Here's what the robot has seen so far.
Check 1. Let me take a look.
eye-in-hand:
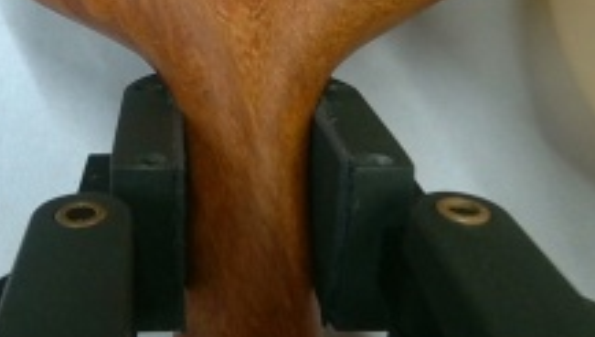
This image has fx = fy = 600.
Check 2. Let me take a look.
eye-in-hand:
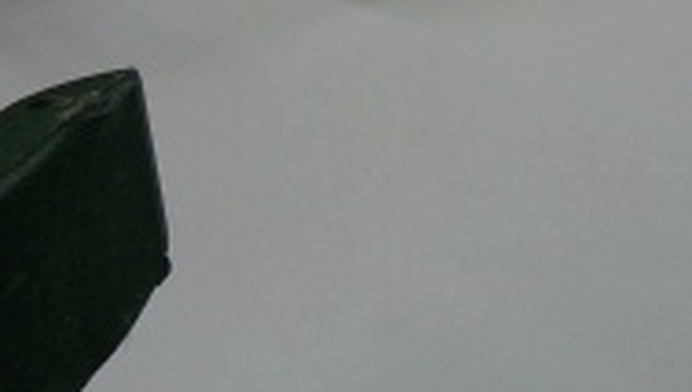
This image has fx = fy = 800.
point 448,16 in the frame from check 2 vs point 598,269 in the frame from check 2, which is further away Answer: point 448,16 in the frame from check 2
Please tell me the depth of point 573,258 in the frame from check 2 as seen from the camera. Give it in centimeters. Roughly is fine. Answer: about 19 cm
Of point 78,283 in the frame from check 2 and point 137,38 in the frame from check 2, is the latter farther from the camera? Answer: yes
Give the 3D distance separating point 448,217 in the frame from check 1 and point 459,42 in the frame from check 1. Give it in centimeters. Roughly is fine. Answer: about 5 cm
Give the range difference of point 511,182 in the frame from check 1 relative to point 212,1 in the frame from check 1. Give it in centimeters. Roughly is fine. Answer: about 4 cm
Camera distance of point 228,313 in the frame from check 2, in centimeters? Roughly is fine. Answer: about 20 cm
